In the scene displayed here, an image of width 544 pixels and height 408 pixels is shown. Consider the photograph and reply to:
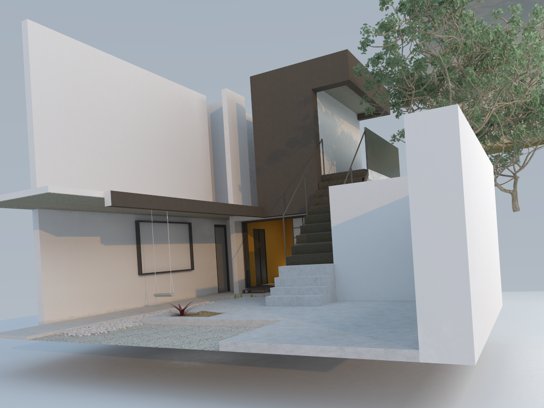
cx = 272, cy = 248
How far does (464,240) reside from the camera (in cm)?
423

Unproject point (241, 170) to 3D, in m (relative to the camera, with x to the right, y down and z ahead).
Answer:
(-0.88, -2.28, 13.70)

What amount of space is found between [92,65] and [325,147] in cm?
581

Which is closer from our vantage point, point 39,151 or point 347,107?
point 39,151

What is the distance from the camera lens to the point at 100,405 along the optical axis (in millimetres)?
5869

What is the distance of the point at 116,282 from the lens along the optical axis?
1041cm

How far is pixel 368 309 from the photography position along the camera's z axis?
25.0 ft

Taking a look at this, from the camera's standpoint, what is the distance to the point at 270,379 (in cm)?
656

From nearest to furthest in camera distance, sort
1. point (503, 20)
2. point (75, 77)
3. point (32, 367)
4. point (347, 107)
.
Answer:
point (32, 367) < point (75, 77) < point (347, 107) < point (503, 20)

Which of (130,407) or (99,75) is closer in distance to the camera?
(130,407)

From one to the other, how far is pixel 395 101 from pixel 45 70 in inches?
286

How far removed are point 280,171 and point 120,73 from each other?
14.6ft

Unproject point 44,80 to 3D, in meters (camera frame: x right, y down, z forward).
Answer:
(-4.43, -3.28, 9.16)

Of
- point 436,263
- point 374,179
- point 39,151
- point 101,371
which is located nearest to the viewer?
point 436,263

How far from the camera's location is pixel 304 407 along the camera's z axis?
529 centimetres

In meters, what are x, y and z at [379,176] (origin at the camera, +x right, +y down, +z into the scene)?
(2.80, -1.88, 12.27)

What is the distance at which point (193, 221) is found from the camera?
12884 millimetres

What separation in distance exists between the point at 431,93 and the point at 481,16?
45.3ft

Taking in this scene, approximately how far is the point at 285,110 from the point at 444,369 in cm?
782

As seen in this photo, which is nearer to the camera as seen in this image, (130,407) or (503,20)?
(130,407)

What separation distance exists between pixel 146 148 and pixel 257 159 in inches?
113

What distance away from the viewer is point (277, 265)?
15.2m

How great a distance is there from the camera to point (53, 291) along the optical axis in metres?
9.05
